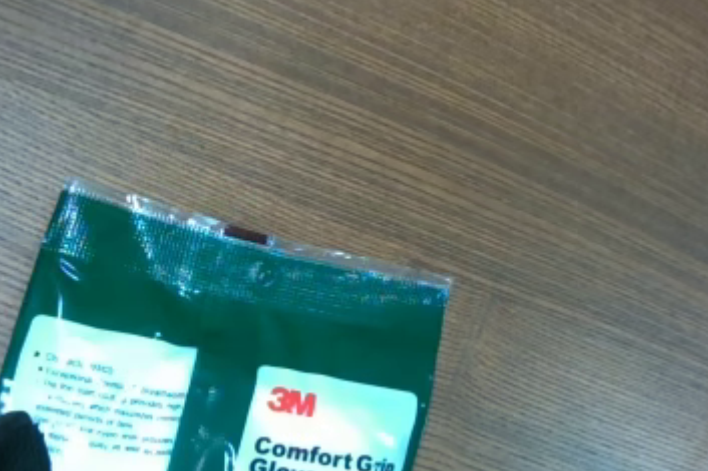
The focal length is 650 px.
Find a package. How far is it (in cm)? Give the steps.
Position in the image: (217, 369)
Opposite edges: (4, 366), (411, 466)
Size in pixels = sqrt((411 - 4)**2 + (466 - 366)**2) = 419 px
Actual size ~ 13.6 cm
Depth = focal length * actual size / size in pixels = 650 * 13.6 / 419 = 21.1 cm
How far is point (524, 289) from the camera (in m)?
0.261
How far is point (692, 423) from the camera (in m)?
0.280
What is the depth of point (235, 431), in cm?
20.8
